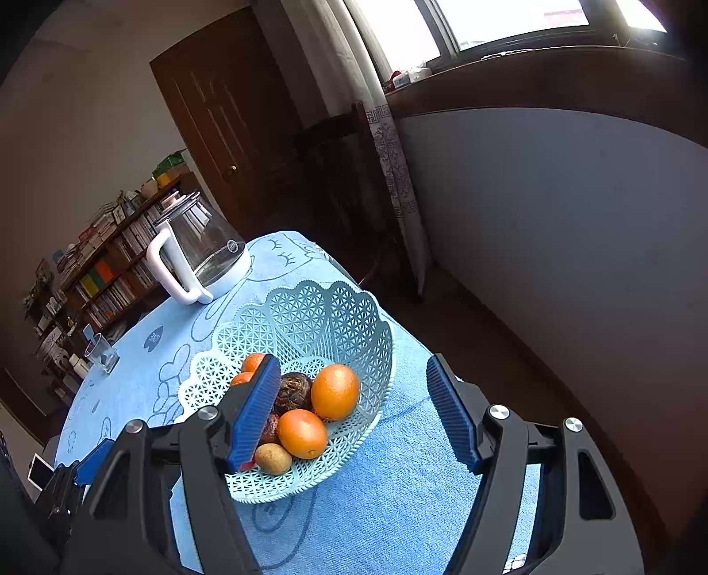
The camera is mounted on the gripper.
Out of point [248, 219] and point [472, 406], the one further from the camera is point [248, 219].
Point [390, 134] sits 885 millimeters from the camera.
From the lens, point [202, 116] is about 1355 millimeters away.
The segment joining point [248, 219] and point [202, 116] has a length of 847 millimeters.
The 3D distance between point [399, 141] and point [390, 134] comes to 45 millimeters.
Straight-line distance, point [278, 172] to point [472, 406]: 1911 millimeters.
